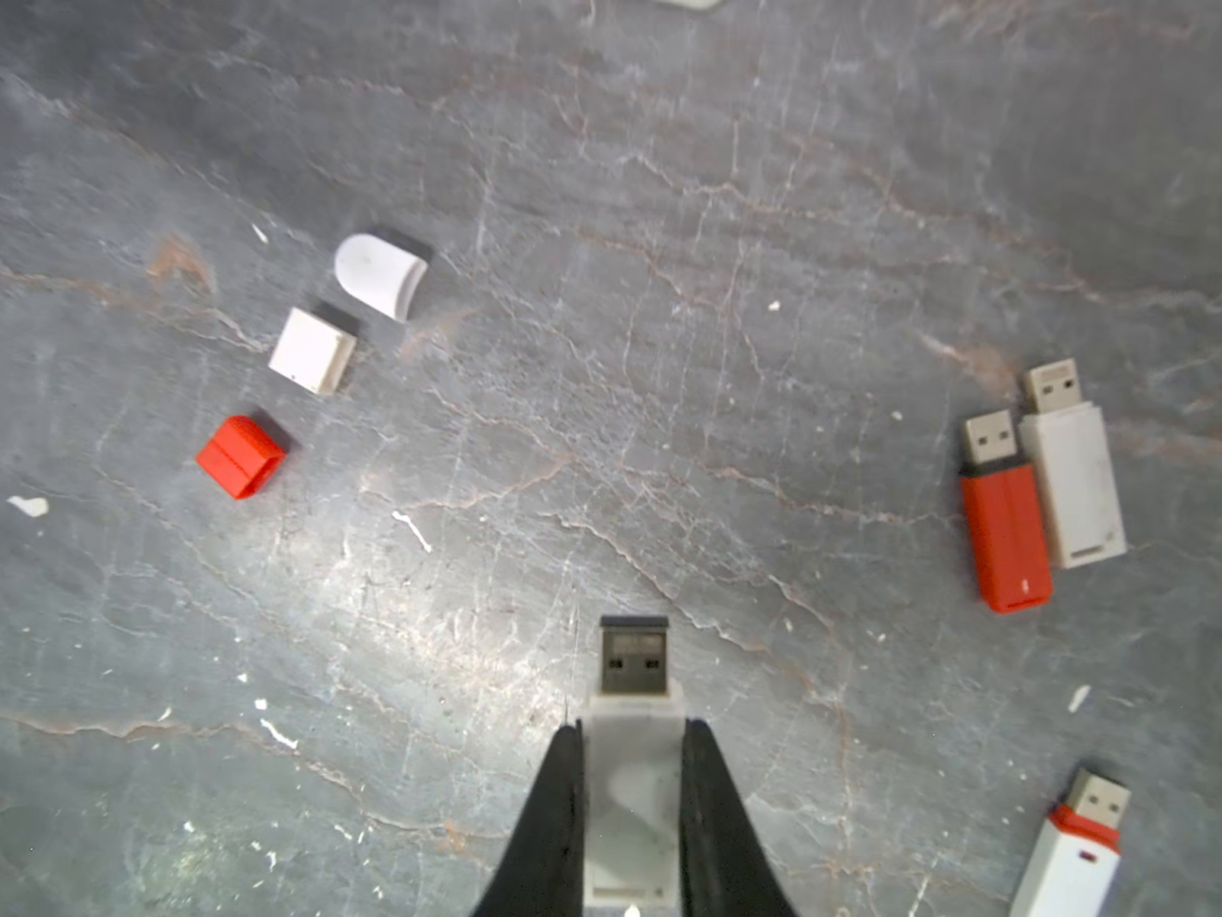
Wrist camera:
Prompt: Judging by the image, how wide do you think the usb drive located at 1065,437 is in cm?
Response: Roughly 2.0 cm.

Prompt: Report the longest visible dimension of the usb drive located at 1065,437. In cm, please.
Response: Roughly 5.4 cm.

